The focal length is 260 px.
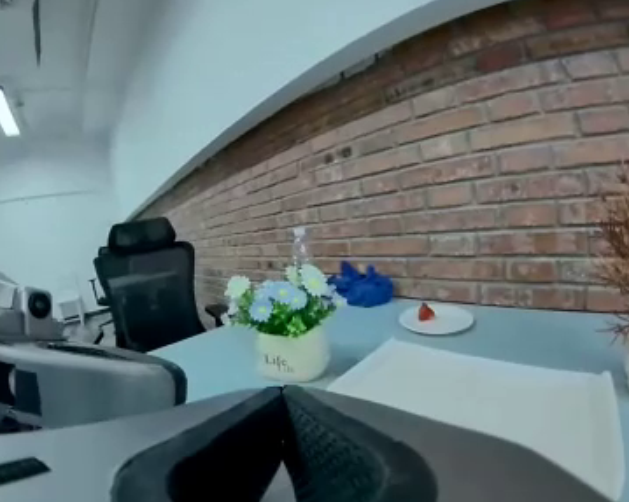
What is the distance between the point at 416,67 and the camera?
1.959 feet

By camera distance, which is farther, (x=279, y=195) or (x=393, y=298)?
(x=279, y=195)

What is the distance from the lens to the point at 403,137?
664mm

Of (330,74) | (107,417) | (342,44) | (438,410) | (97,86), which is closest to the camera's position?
(107,417)

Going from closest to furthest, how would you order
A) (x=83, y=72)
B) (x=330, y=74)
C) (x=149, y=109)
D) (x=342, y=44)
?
(x=342, y=44)
(x=330, y=74)
(x=149, y=109)
(x=83, y=72)

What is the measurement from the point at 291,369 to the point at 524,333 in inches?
17.10

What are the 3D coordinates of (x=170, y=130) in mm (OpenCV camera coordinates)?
(-863, -753, 1400)

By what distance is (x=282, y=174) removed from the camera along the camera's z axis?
1.00 meters

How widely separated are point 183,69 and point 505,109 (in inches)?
59.38

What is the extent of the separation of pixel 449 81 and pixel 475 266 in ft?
1.47

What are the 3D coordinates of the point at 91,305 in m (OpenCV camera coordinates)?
(-3.416, 0.835, 3.211)

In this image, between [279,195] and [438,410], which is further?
[279,195]

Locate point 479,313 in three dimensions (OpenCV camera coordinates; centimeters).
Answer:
(37.2, 13.8, 54.5)

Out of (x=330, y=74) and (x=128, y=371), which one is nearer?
(x=128, y=371)

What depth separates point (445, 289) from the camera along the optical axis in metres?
0.65

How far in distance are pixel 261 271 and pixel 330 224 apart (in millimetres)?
469

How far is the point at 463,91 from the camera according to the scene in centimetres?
54.0

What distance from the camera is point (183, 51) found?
3.860 feet

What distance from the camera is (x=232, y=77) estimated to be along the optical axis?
2.969 feet

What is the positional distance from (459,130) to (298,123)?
549 mm

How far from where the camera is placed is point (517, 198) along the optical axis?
0.51 meters

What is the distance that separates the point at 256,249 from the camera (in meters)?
1.20

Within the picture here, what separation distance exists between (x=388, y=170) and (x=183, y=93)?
1.24 m
